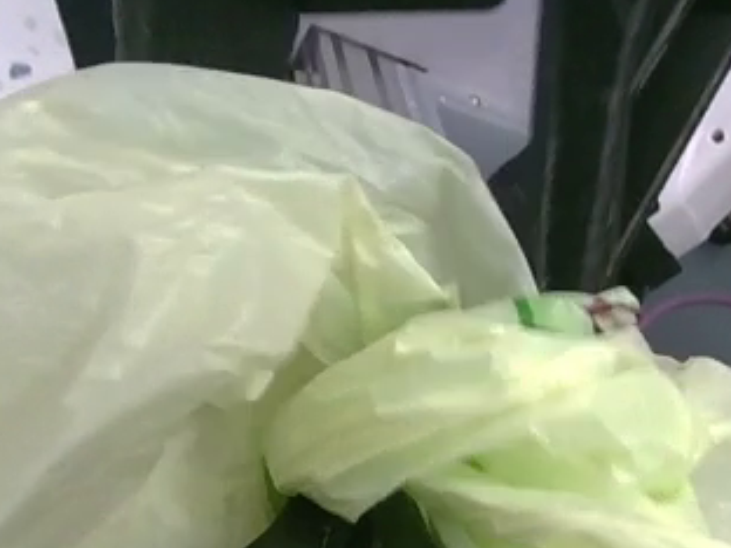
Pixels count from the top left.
Q1. I need to know which of point column 380, row 83 and point column 308, row 518 is farther from the camera.
A1. Point column 380, row 83.

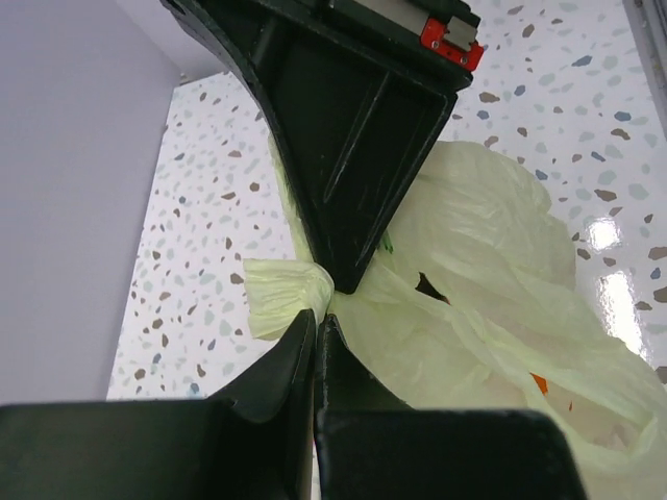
Q2. I need to know which of point column 620, row 256 and point column 156, row 101 is farther from the camera.
A2. Point column 156, row 101.

